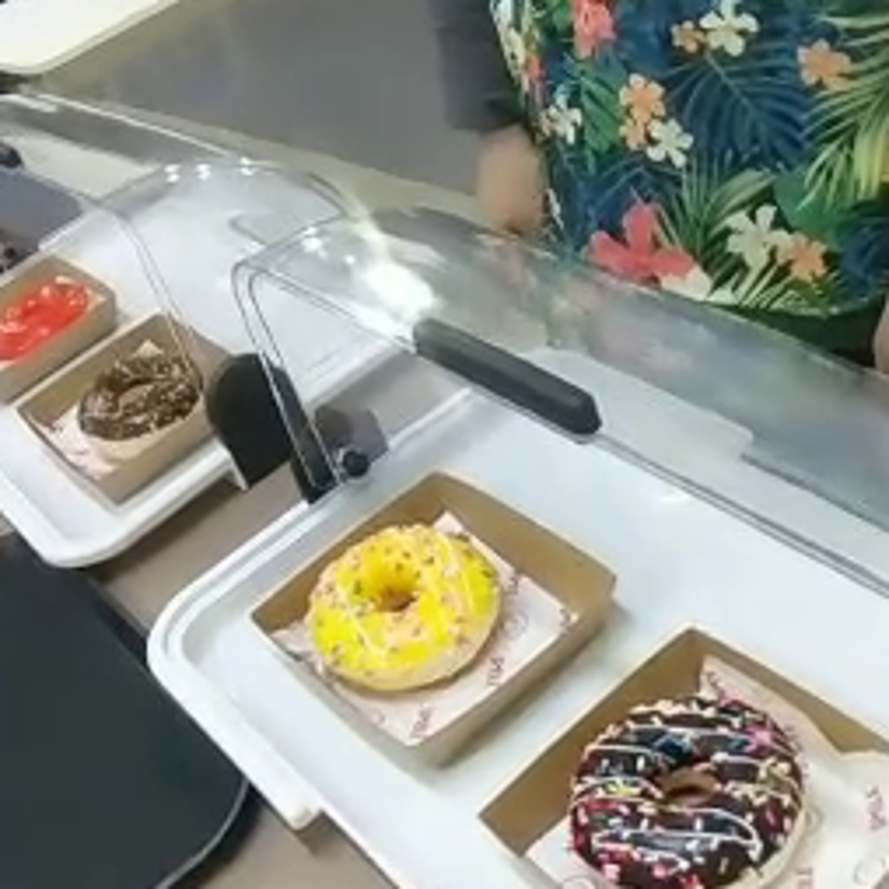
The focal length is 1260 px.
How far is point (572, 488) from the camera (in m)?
0.670
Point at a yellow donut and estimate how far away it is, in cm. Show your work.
Pixel: (400, 614)
Edges: (309, 609), (498, 609)
Size in pixels = 498 - 309 = 189 px
Real size: about 9.4 cm
Distance from the camera = focal length * real size / size in pixels = 1260 * 9.4 / 189 = 62.7 cm
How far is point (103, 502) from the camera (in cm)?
78.6
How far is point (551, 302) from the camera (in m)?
0.506
